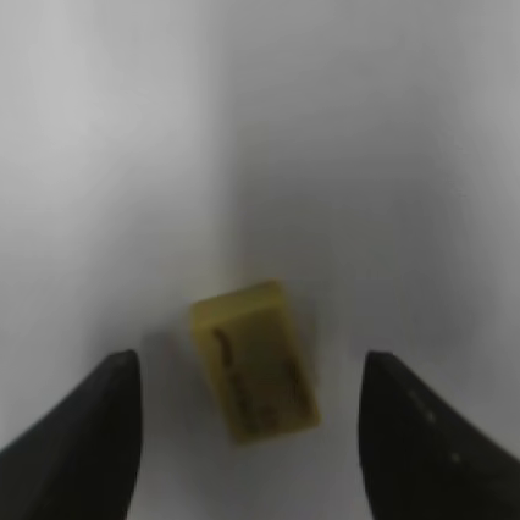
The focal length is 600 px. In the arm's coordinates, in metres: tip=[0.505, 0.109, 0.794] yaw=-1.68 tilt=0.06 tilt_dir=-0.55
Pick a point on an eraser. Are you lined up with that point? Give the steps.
Eraser: at (254, 363)
Going straight down, the gripper lands at: (248, 385)
Gap right in the image: about 0.001 m
Gap up in the image: about 0.005 m
Image right, in the arm's axes = (cos(yaw), sin(yaw)) = (cos(-1.68), sin(-1.68)) = (-0.109, -0.994)
Image up, in the arm's axes = (-sin(yaw), cos(yaw)) = (0.994, -0.109)
Move = gap right * image right + gap up * image up = 0.001 * (-0.109, -0.994) + 0.005 * (0.994, -0.109) = (0.005, -0.002) m
New position = tip + move = (0.505, 0.109) + (0.005, -0.002) = (0.510, 0.107) m
Distance to move = sqrt(0.005^2 + (-0.002)^2) = 0.005 m
Lined up (within 0.02 m)? 0.005 < 0.02, so yes
